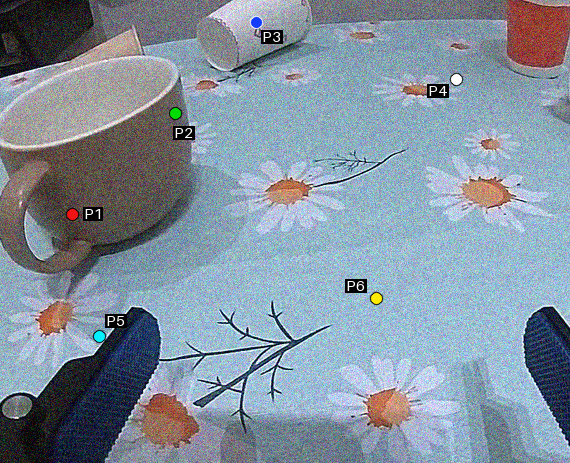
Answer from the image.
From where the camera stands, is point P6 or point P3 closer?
point P6

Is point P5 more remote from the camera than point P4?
no

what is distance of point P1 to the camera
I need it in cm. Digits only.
18.4

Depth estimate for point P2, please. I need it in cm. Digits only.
19.6

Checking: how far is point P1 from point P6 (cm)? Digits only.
13.3

